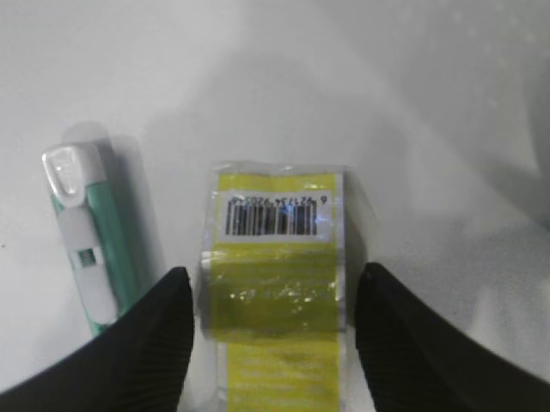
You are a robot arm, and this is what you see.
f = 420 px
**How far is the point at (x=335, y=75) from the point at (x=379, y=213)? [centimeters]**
They're about 4.1 centimeters apart.

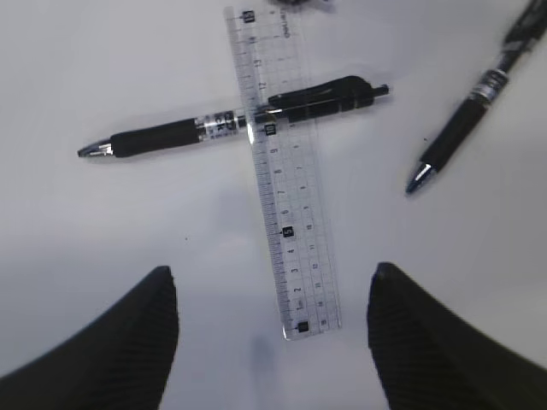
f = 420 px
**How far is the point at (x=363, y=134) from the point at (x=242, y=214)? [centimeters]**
They're about 7.3 centimeters apart.

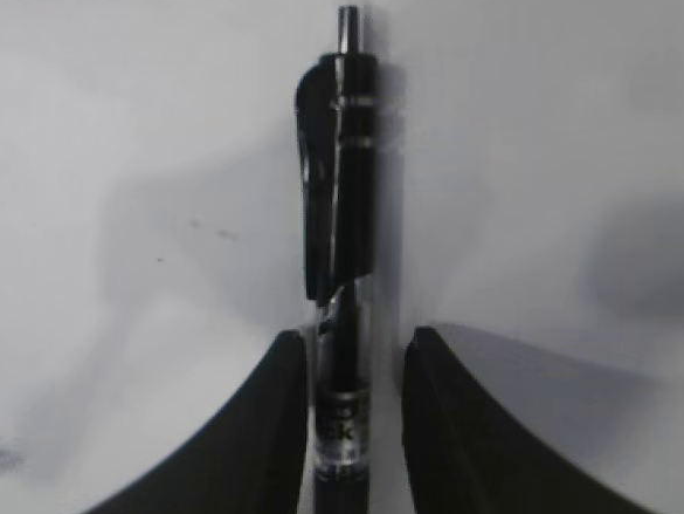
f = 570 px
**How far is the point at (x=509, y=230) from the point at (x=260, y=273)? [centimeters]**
They're about 5.3 centimeters apart.

